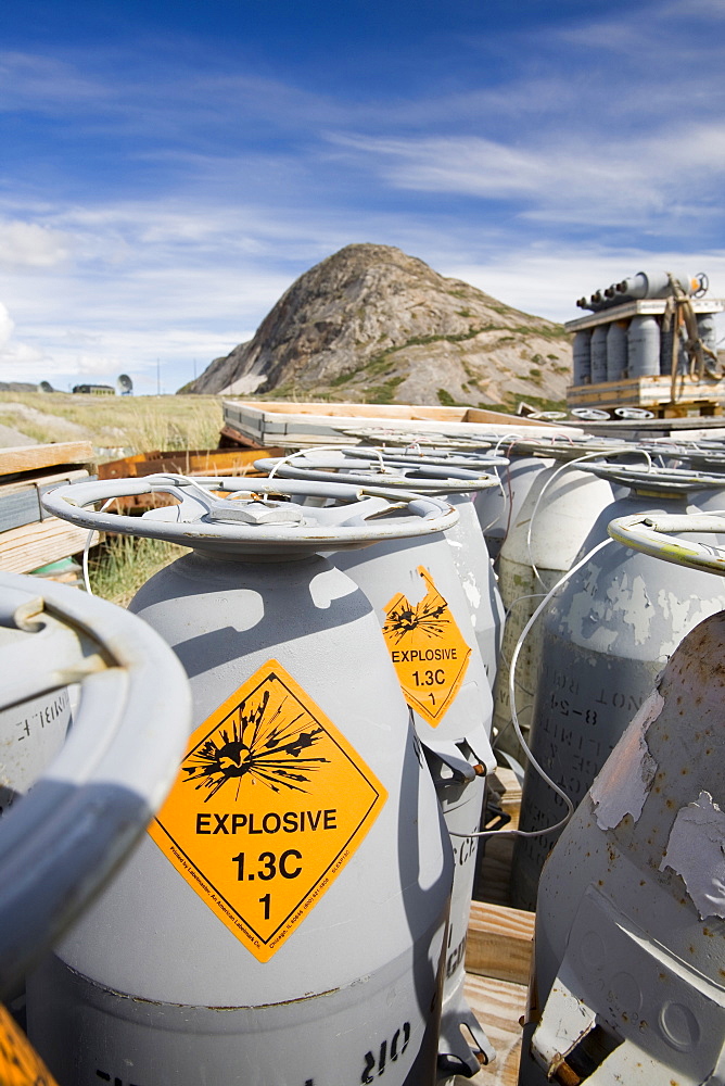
viewer distance to the wooden plank located at column 353, row 411	279 cm
the orange diamond placard located at column 266, row 808 distance from viewpoint	53 cm
range to the surface at column 62, row 862	31 cm
distance the wooden plank located at column 353, row 411 to the gray metal barrel located at column 439, row 724	208 cm
camera depth of the surface at column 417, row 926	56 cm
